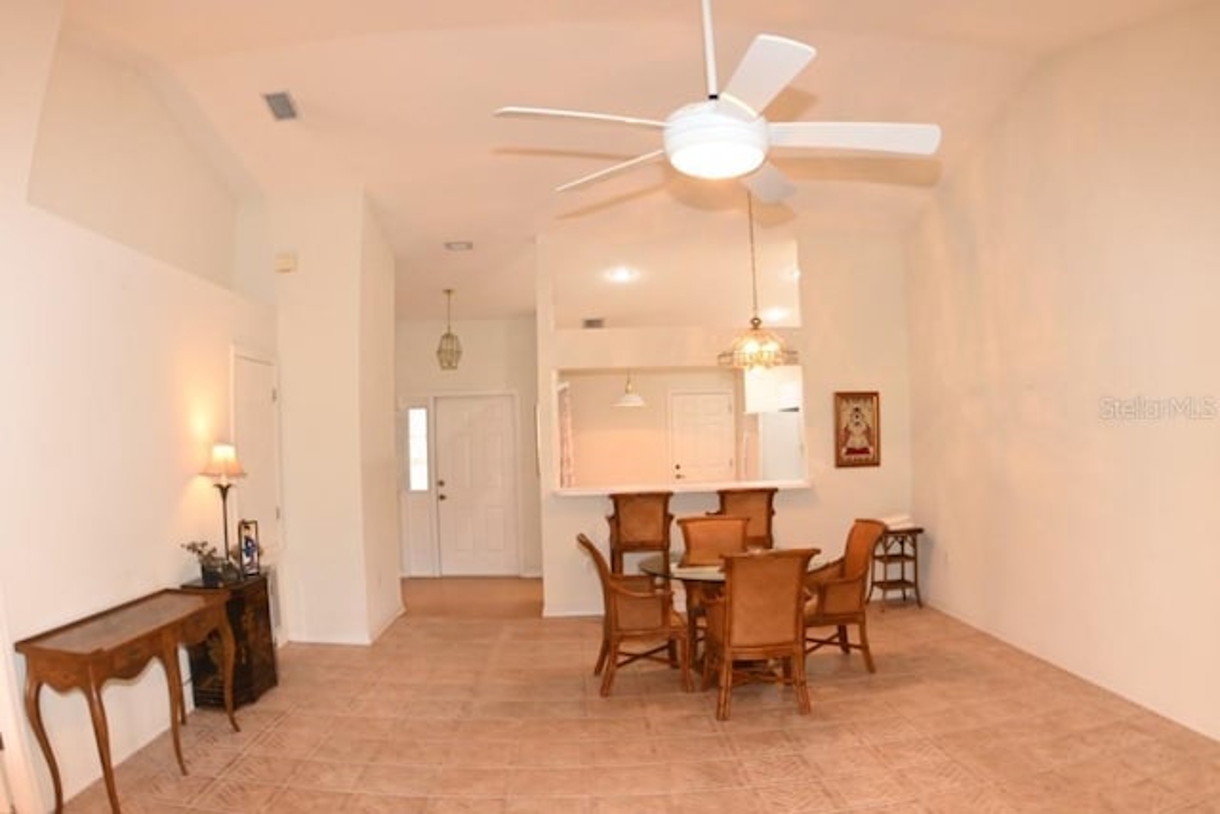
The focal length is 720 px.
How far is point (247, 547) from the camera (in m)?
4.309
